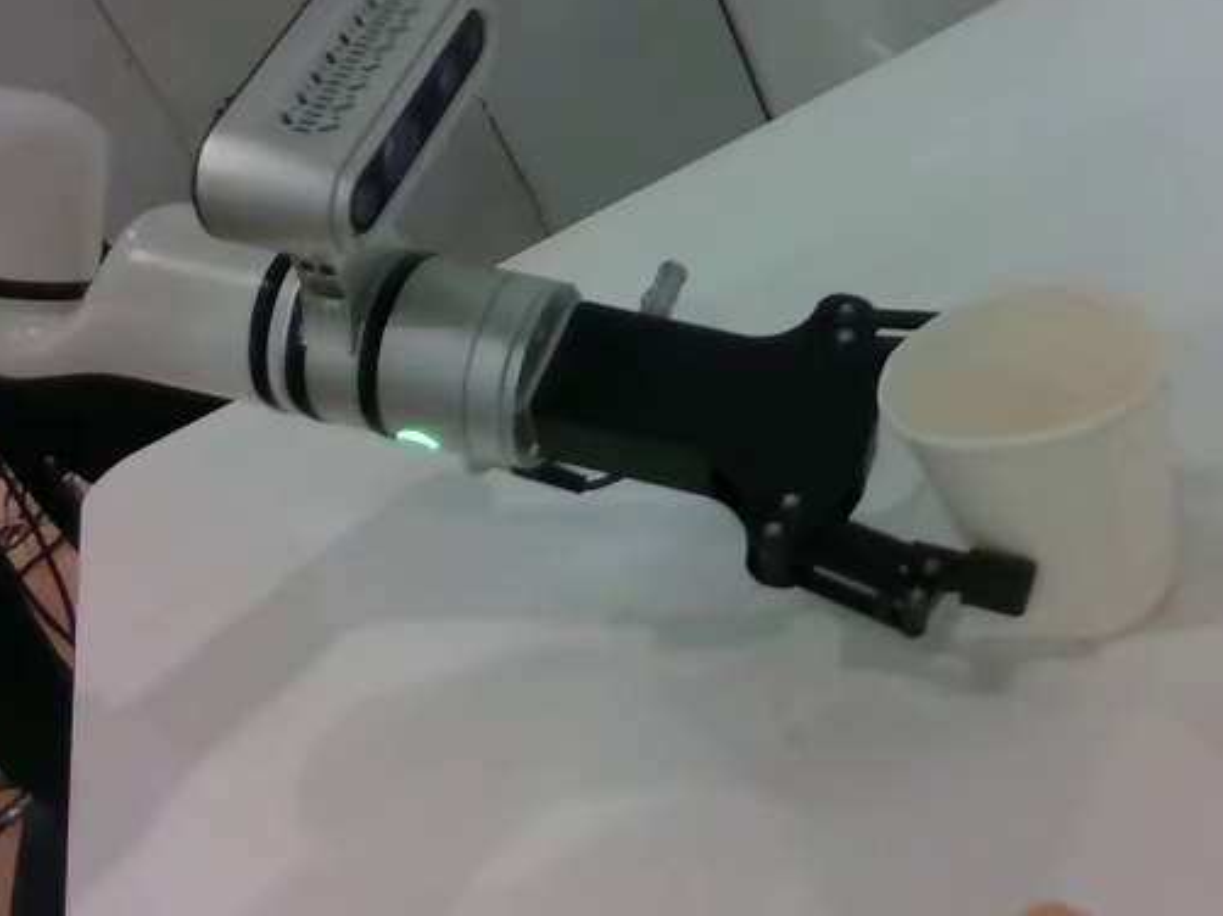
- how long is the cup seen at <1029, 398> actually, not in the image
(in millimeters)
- About 94 millimeters
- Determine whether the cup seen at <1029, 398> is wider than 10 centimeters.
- No
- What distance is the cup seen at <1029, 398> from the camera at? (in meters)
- About 0.400 meters
